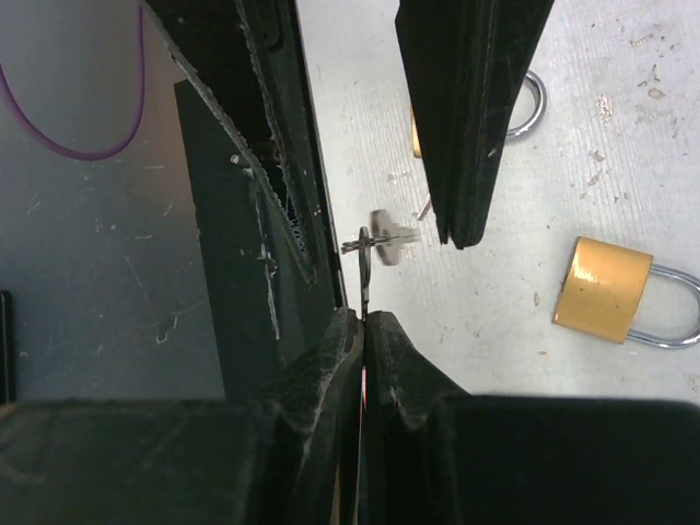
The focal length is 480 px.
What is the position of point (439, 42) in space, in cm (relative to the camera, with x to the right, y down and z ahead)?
(2.0, -5.0, 10.5)

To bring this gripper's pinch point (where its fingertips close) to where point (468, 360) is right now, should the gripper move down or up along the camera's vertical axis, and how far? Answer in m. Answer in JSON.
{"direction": "down", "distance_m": 0.062}

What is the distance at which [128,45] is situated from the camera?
487 millimetres

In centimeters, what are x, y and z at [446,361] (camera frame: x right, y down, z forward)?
(8.1, 8.2, 39.0)

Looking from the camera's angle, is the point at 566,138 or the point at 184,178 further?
the point at 184,178

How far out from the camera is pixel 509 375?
0.37 metres

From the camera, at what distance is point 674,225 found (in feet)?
1.05

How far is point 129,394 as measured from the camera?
517 millimetres

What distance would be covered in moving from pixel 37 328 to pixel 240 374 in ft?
0.91

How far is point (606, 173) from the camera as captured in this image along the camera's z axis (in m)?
0.34

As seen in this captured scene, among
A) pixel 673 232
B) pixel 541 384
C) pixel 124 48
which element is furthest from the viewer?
pixel 124 48

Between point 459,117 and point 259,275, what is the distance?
362 mm

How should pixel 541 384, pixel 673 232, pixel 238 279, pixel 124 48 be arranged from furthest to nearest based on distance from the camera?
1. pixel 124 48
2. pixel 238 279
3. pixel 541 384
4. pixel 673 232

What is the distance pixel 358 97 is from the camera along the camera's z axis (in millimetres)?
403

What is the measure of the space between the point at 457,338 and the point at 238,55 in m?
0.33

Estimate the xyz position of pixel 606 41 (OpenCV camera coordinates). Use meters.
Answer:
(0.184, -0.159, 0.329)

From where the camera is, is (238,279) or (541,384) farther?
(238,279)

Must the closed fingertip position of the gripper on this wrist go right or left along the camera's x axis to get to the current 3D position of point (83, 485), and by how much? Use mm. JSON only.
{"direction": "left", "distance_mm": 22}

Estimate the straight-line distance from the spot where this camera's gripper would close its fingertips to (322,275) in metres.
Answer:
0.28

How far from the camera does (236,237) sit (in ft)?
1.49

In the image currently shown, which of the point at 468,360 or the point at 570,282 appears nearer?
the point at 570,282

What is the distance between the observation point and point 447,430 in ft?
0.12

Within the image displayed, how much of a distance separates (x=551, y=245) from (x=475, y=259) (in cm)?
5.9

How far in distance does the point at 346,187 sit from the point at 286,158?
0.32 m

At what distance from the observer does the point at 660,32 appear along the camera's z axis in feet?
1.04

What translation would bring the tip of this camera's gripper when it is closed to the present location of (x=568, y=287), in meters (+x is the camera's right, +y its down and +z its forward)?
(0.155, 0.000, 0.189)

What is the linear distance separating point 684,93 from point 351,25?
259 mm
